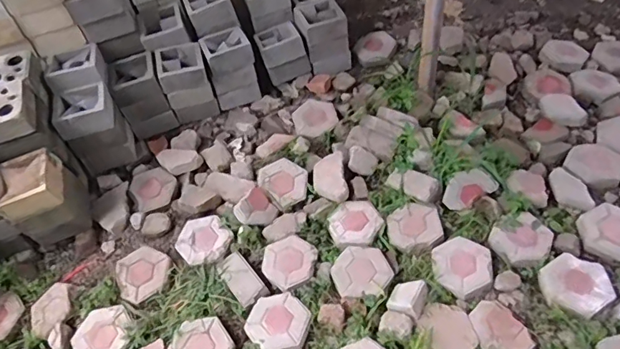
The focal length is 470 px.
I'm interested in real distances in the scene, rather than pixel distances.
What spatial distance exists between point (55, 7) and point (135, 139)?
0.597 meters

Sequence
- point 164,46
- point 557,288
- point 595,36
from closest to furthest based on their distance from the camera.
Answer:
point 557,288 < point 164,46 < point 595,36

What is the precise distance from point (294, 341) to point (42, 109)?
1.217m

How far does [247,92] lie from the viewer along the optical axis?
2.114 metres

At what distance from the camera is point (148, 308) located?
1606mm

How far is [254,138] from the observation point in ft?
6.824

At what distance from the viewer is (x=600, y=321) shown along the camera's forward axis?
4.888 ft

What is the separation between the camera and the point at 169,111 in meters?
2.028

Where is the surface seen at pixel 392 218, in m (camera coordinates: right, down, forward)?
(0.310, 0.165, 1.750)

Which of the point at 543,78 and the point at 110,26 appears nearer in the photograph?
the point at 110,26

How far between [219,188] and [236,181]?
0.072 metres

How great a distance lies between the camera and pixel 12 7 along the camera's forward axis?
1720 mm

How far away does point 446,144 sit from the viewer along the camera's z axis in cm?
184.7

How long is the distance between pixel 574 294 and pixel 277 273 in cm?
99.0

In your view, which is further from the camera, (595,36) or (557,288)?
(595,36)

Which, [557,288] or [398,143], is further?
[398,143]

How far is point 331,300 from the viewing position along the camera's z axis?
160.5cm

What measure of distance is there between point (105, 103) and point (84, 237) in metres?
0.518

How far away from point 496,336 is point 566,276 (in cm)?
32.6

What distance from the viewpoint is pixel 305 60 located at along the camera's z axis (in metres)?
2.140

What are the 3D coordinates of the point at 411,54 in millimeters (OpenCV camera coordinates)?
(481, -570, 2213)

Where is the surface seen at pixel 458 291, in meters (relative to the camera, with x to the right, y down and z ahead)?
(0.503, 0.398, 1.578)

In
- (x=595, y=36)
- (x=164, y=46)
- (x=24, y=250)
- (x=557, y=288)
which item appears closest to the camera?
(x=557, y=288)
